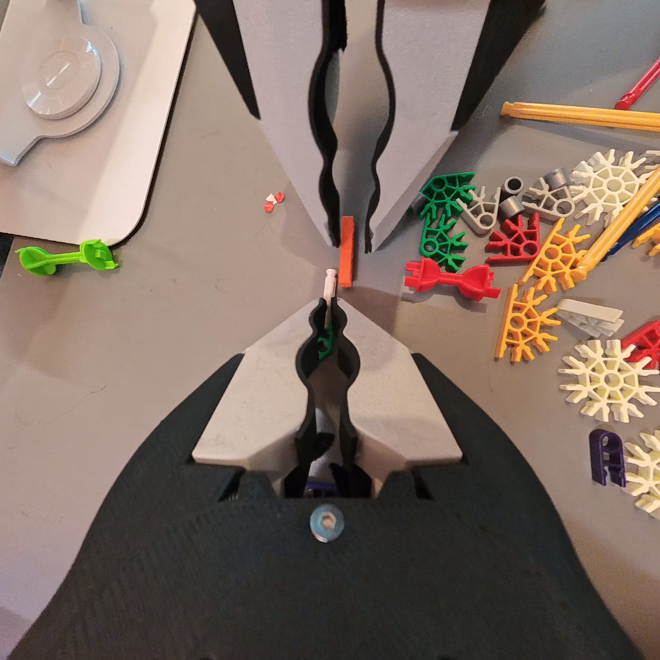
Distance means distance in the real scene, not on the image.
<question>How much distance lies between the spot at <83, 283> and the spot at <658, 631>, point to point? Round it. Reply in plain English.</question>
<answer>Straight line: 35 centimeters.</answer>
<question>What's the camera's distance to the spot at <196, 354>? Round it. Reply in plain English.</question>
<answer>The depth is 17 centimeters.</answer>
<question>depth check: the spot at <404, 450> beyond the spot at <658, 631>? Return a boolean.</question>
<answer>false</answer>
